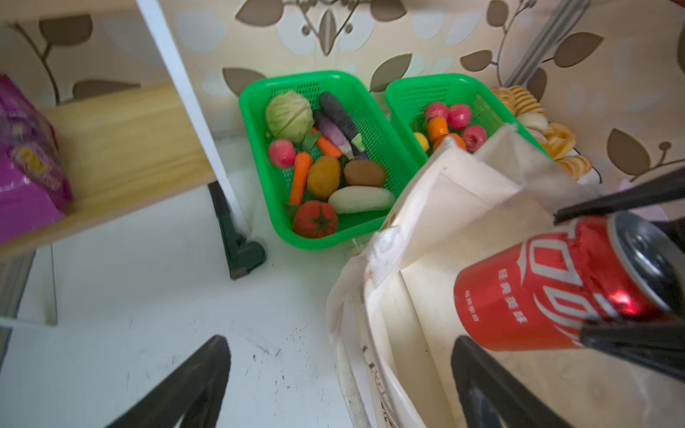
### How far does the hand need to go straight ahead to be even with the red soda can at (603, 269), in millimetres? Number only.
27

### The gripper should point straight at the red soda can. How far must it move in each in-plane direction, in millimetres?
right: 125 / up: 15

